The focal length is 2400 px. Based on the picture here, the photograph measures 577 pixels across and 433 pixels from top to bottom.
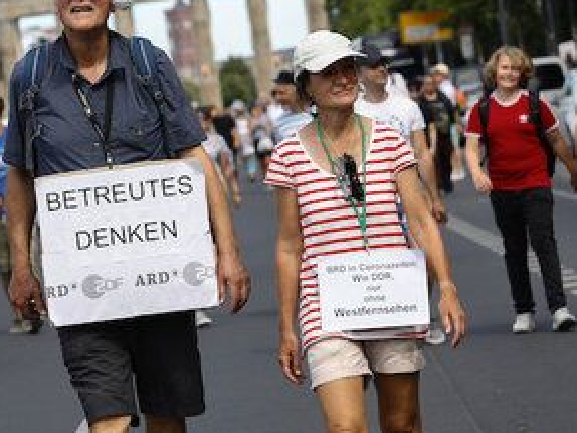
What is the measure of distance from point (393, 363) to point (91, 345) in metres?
0.93

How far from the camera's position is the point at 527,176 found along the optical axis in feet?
49.2

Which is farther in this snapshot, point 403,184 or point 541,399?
point 541,399

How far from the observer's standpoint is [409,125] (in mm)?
14403

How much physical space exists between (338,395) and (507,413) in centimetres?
424

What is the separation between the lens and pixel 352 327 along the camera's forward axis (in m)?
7.03

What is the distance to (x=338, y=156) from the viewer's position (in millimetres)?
7138

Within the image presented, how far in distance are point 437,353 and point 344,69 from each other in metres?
7.18

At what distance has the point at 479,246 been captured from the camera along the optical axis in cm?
2293

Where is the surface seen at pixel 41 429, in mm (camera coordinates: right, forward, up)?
(-1263, 12232, -1090)

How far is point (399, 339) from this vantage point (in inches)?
280

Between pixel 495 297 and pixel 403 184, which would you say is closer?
pixel 403 184

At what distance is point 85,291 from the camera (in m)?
7.29

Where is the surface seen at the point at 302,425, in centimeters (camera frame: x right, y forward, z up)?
(7, 1141, -99)

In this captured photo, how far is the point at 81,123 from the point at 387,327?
1137mm

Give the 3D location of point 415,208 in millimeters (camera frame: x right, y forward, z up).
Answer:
(378, 7215, 24)

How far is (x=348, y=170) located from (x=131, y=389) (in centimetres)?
97

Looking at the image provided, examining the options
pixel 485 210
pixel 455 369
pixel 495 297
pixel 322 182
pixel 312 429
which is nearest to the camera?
pixel 322 182

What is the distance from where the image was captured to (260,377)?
13.8 meters

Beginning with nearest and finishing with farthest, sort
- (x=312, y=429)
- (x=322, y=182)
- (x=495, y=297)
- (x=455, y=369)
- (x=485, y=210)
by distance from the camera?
1. (x=322, y=182)
2. (x=312, y=429)
3. (x=455, y=369)
4. (x=495, y=297)
5. (x=485, y=210)

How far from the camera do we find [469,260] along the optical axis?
2115cm

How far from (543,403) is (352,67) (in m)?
4.46

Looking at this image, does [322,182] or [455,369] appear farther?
[455,369]
